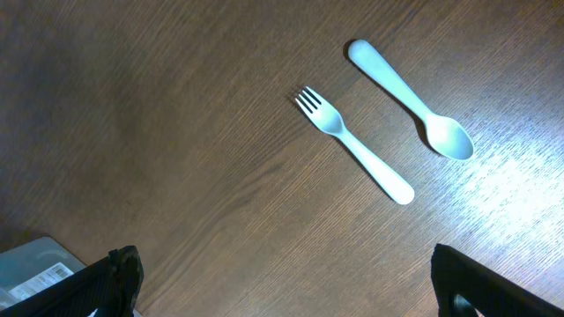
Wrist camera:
Question: What's the distance to the point at 536,101 from the camera position, in metres? Roughly is fine. Number only.
Answer: 0.28

Question: distance camera the point at 452,271
In metres, please. Roughly is fine. Number only.
Answer: 0.08

Question: Depth of the point at 347,77 from the viewer, in metres? Roughly is fine. Number only.
Answer: 0.29

